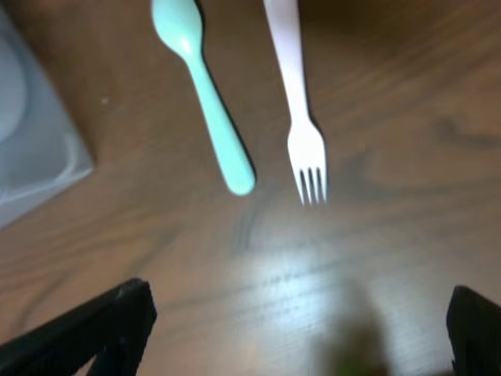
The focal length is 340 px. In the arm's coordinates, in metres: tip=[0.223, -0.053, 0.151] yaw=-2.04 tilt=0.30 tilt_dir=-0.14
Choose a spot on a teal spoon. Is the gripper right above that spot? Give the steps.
Teal spoon: pixel (176, 16)
Going straight down, the gripper lands at: (317, 203)
Offset right in the image: about -0.097 m
Offset up in the image: about 0.129 m
Image right, in the arm's axes = (cos(yaw), sin(yaw)) = (cos(-2.04), sin(-2.04)) = (-0.452, -0.892)
Image up, in the arm's axes = (-sin(yaw), cos(yaw)) = (0.892, -0.452)
Move = offset right * image right + offset up * image up = -0.097 * (-0.452, -0.892) + 0.129 * (0.892, -0.452) = (0.159, 0.028) m
New position = tip + move = (0.223, -0.053) + (0.159, 0.028) = (0.382, -0.025) m
Length of the move = sqrt(0.159^2 + 0.028^2) = 0.161 m
Lined up (within 0.02 m)? 0.161 >= 0.02, so no
